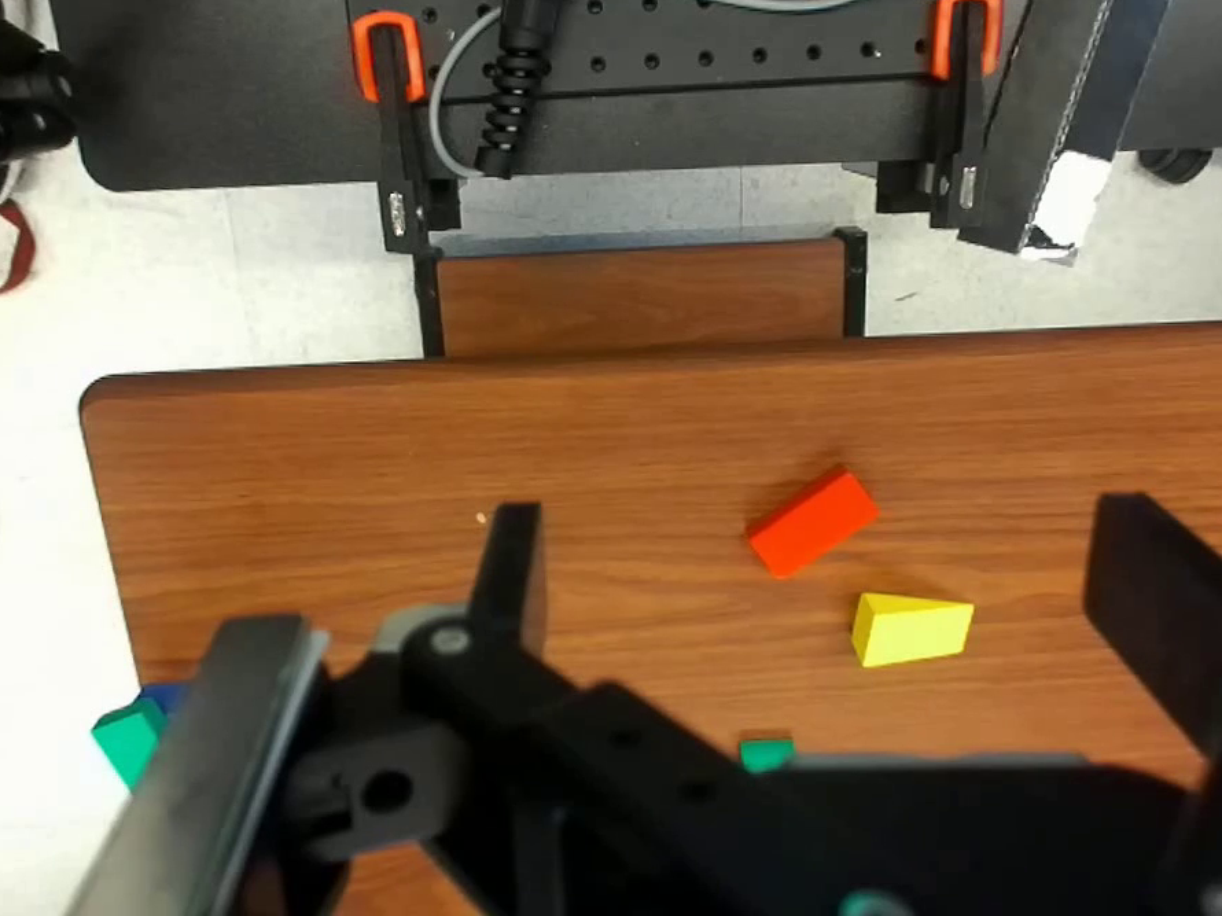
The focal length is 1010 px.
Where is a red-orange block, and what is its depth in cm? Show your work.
Location: (794, 536)
Endpoints: (761, 558), (863, 488)
Size in the image = sqrt((863 - 761)^2 + (558 - 488)^2) = 124 px
Actual size ≈ 6.2 cm
Depth = focal length * actual size / size in the image = 1010 * 6.2 / 124 = 50.5 cm
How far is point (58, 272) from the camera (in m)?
1.25
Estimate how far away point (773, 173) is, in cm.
121.0
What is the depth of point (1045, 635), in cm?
54.1
